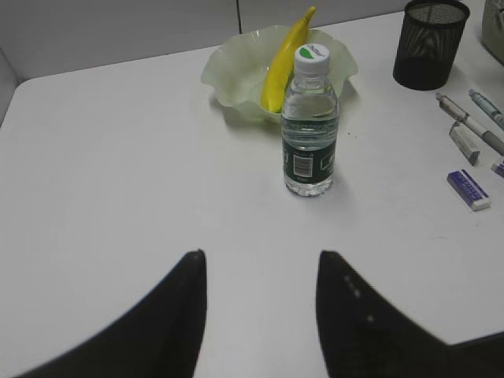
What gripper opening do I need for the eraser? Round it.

about 2 centimetres

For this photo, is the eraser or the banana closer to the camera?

the eraser

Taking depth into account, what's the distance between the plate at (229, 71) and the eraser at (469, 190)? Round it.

about 36 centimetres

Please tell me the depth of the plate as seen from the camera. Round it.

about 59 centimetres

